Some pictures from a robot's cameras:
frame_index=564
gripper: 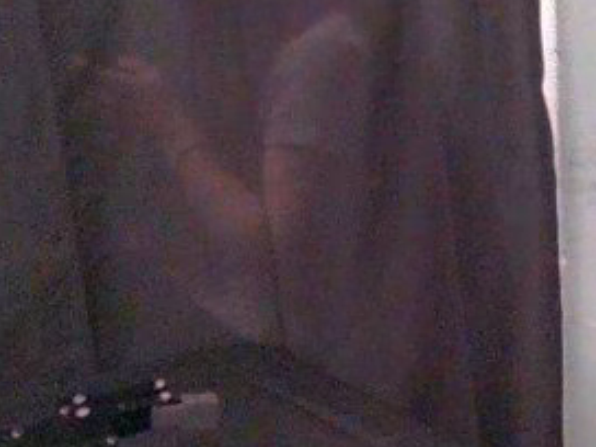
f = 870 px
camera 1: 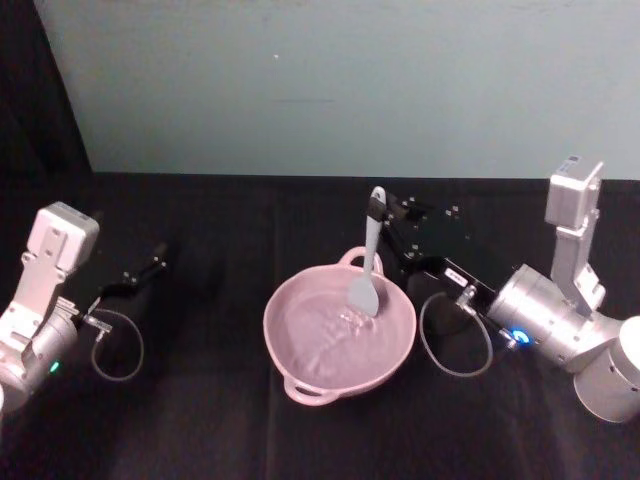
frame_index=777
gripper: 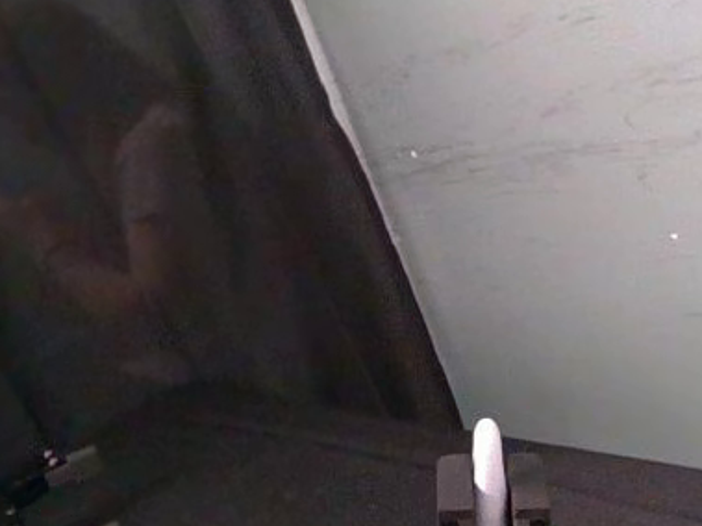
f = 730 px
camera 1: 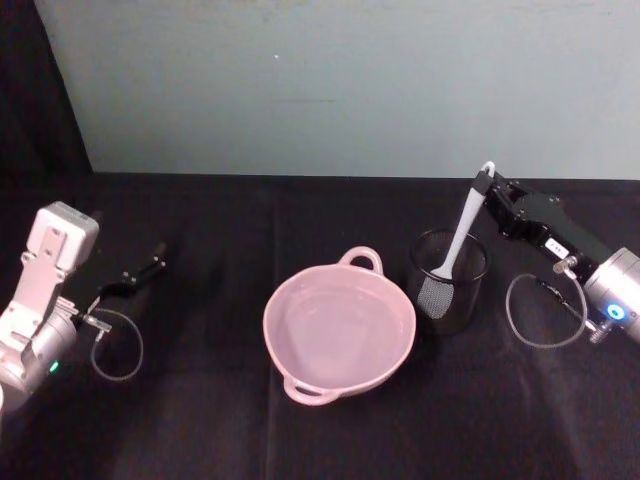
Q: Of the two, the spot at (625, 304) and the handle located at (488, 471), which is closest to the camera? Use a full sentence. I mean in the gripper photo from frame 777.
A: Between the spot at (625, 304) and the handle located at (488, 471), the one that comes first in depth is the handle located at (488, 471).
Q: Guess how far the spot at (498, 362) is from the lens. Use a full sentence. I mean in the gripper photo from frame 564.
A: The spot at (498, 362) sits 93 centimetres from the camera.
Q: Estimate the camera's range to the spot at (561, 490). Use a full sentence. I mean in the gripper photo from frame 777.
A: The distance between the lens and the spot at (561, 490) is 48 centimetres.
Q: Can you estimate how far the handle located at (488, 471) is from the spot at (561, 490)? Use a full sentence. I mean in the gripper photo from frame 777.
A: The spot at (561, 490) and the handle located at (488, 471) are 37 centimetres apart.
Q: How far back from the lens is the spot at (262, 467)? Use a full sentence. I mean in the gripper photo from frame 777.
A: The estimated depth of the spot at (262, 467) from the camera is 68 centimetres.
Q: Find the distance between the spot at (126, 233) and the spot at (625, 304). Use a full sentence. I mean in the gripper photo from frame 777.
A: The actual distance between the spot at (126, 233) and the spot at (625, 304) is close to 60 centimetres.
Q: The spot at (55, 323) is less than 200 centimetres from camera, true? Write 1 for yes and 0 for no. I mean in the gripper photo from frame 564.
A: 1
